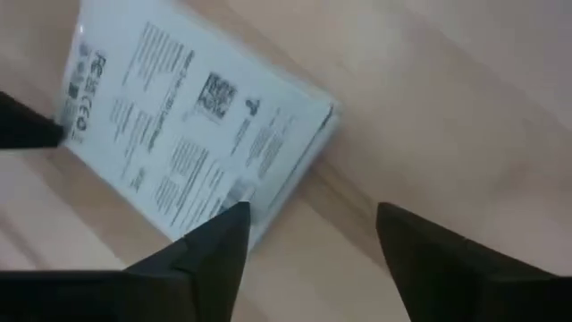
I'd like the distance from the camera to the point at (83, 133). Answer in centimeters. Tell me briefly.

The estimated depth of the point at (83, 133) from the camera is 14.8 centimeters.

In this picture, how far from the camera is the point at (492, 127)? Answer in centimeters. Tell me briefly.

The z-distance from the camera to the point at (492, 127) is 11.0 centimeters.

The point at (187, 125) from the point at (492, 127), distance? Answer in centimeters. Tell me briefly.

The distance of the point at (187, 125) from the point at (492, 127) is about 12.7 centimeters.

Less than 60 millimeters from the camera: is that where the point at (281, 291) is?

No

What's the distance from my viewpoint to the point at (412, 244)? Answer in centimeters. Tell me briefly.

Seen from the camera, the point at (412, 244) lies at a depth of 8.2 centimeters.

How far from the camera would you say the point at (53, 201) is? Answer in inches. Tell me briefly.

From the viewpoint of this photo, the point at (53, 201) is 6.3 inches away.

